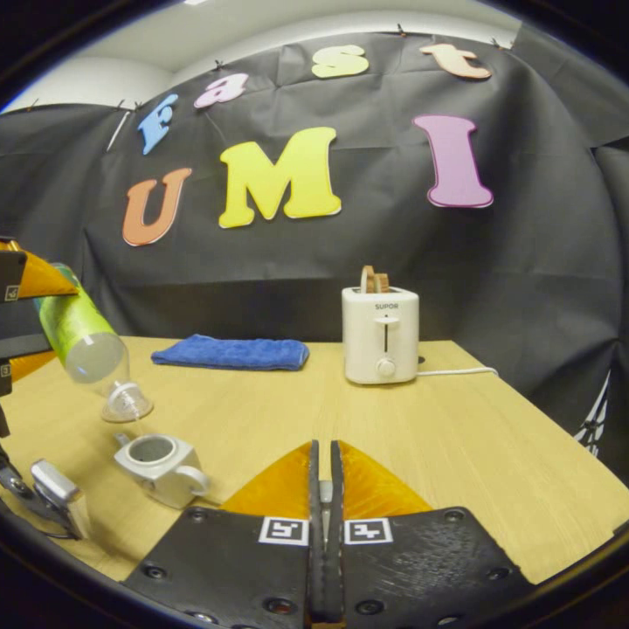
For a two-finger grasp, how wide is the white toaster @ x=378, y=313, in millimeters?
The width of the white toaster @ x=378, y=313 is 122mm.

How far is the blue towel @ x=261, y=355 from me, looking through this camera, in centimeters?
From the viewpoint of this photo, the blue towel @ x=261, y=355 is 57.2cm away.

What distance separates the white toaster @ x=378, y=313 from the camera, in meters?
Along the camera's viewing axis, the white toaster @ x=378, y=313 is 0.421m out.

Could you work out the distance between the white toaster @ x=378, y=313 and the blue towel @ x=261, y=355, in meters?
The white toaster @ x=378, y=313 and the blue towel @ x=261, y=355 are 0.281m apart.

